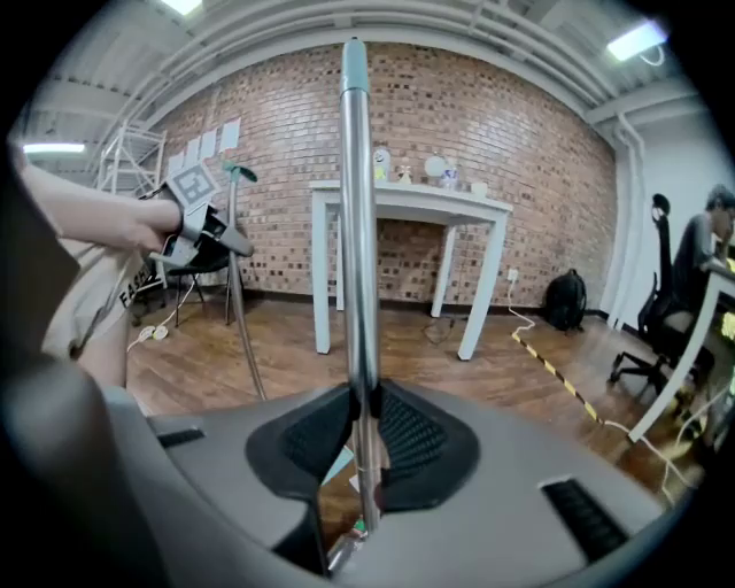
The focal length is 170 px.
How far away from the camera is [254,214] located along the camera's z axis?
118.7 centimetres

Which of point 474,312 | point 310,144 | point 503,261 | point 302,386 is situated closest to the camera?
point 302,386

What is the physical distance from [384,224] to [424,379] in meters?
0.99

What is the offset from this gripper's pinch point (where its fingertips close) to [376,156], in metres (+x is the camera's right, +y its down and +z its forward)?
(0.044, -0.602, 0.494)

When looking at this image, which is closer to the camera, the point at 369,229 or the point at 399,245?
the point at 369,229

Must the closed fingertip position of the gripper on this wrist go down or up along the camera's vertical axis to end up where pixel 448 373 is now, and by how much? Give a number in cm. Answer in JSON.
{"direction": "down", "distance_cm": 32.9}

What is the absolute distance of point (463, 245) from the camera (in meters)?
1.18

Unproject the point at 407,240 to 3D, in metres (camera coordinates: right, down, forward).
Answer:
(0.288, -0.365, 1.197)

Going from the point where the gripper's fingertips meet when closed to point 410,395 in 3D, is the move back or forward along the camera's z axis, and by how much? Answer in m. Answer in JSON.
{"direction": "back", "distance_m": 0.024}

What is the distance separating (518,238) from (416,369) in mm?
1353

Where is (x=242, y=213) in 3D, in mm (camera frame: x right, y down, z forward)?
(-1029, -651, 1185)

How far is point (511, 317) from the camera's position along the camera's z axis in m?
1.28

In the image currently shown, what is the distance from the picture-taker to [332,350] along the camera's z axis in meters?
0.85

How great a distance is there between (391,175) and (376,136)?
32.0 centimetres

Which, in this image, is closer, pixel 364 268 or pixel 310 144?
pixel 364 268

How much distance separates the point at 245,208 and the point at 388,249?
1.22m

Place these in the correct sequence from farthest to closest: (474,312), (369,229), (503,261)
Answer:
(503,261) > (474,312) > (369,229)

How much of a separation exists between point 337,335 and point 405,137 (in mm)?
1431

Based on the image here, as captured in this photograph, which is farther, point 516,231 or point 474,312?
point 516,231

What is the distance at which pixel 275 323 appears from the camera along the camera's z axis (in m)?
1.07

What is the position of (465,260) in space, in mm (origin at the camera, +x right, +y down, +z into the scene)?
(758, -241, 1214)

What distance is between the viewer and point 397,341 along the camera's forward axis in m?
0.96

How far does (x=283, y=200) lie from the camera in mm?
1151

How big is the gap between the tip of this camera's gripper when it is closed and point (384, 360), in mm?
763

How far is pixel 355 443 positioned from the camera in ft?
0.33

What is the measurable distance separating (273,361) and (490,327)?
1421 mm

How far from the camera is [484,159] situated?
96.9 centimetres
